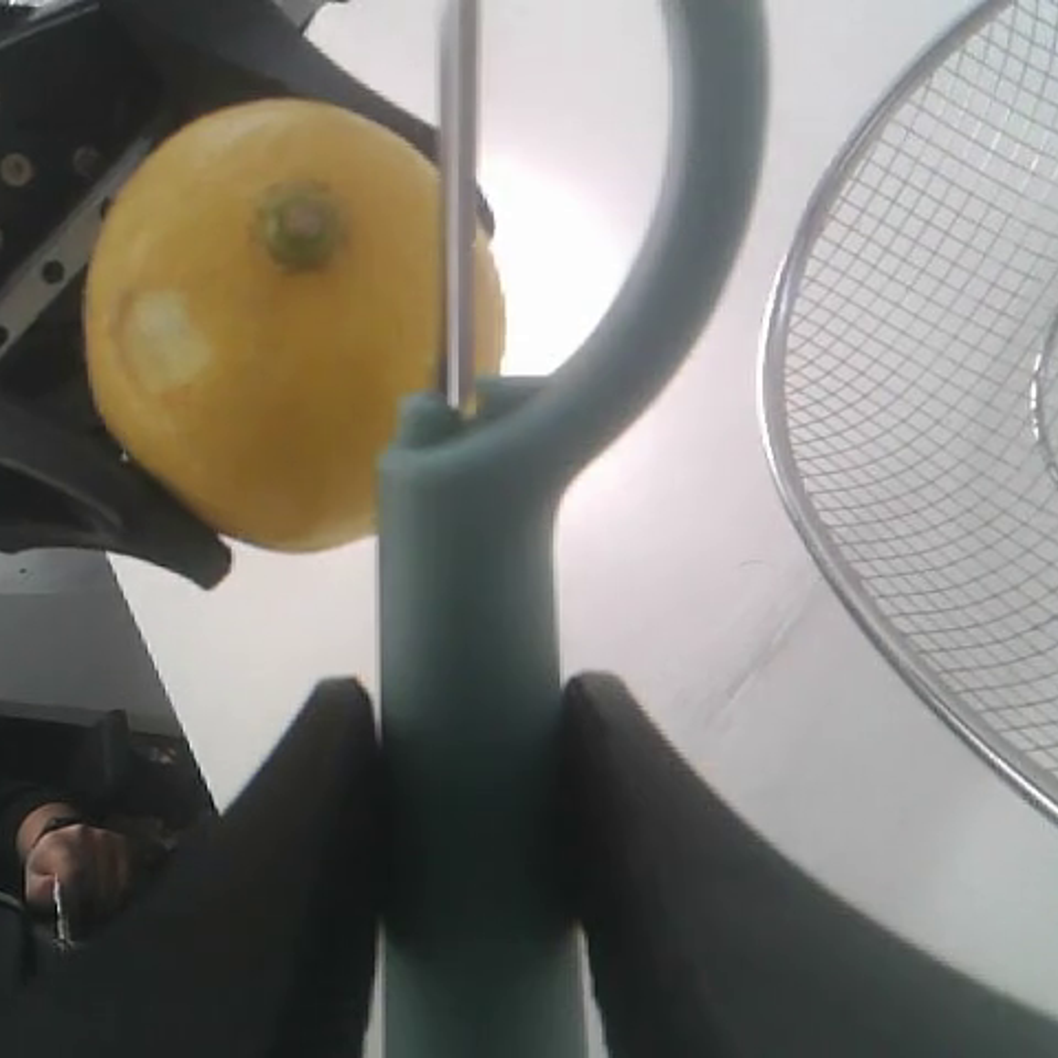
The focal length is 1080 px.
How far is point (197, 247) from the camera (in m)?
0.118
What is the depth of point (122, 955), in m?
0.067
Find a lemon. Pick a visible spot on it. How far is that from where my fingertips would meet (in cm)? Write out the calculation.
Where the fingertips would meet: pixel (452, 787), depth ≈ 12.0 cm
Lemon: pixel (254, 331), depth ≈ 11.8 cm
Ahead = object depth - fingertip depth = 11.8 - 12.0 = -0.2 cm
Right of the fingertips ≈ -2.1 cm
Down from the fingertips ≈ -5.0 cm
Distance = √(ahead² + right² + down²) = √((-0.2)² + (-2.1)² + (-5.0)²) = 5.4 cm
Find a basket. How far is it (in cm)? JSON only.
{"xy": [970, 422], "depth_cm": 31.9}
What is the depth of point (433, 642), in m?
0.099
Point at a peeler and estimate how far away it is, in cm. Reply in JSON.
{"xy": [472, 596], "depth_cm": 9.9}
